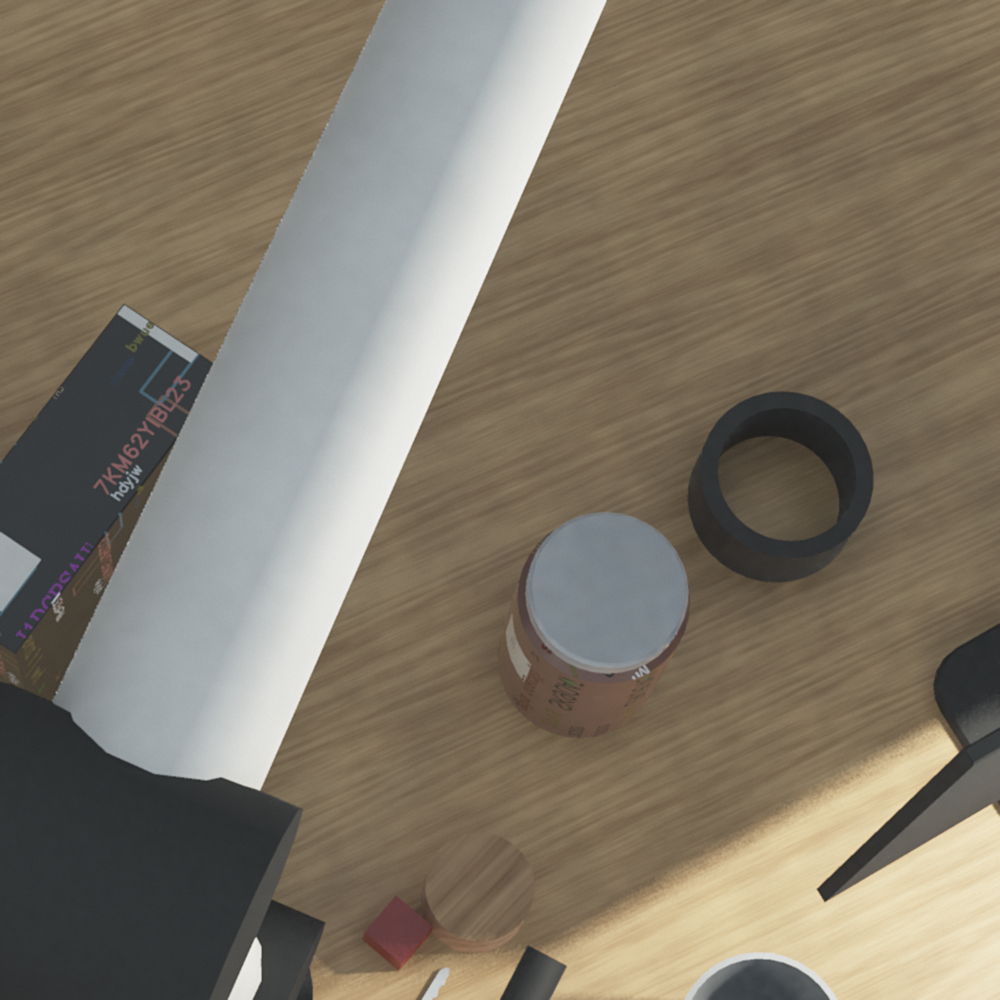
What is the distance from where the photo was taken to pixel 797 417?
5.381ft

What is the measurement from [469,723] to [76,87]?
0.43 meters

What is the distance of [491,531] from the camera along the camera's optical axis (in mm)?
1643

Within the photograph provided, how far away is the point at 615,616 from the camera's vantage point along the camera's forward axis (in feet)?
4.86

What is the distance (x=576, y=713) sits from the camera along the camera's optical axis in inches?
61.20

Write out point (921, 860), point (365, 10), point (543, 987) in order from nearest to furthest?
point (543, 987) < point (921, 860) < point (365, 10)

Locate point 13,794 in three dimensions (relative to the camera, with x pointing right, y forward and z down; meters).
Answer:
(-0.145, 0.885, 0.088)

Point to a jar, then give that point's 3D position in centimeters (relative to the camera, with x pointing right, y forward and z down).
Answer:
[592, 624], at (4.6, 147.9, 6.2)

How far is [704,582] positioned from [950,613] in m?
0.14

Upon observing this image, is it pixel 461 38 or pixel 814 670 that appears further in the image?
pixel 814 670

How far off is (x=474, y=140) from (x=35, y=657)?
0.50m

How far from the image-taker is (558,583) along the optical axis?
1.48m

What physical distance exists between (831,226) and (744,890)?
39.1 cm

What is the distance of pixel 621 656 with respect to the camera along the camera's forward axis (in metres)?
1.48

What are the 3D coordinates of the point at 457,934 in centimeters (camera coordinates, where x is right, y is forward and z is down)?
(-2.2, 153.4, 22.4)

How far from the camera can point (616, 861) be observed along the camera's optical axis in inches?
62.73

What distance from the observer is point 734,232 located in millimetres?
1710

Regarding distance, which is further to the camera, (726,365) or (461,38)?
(726,365)
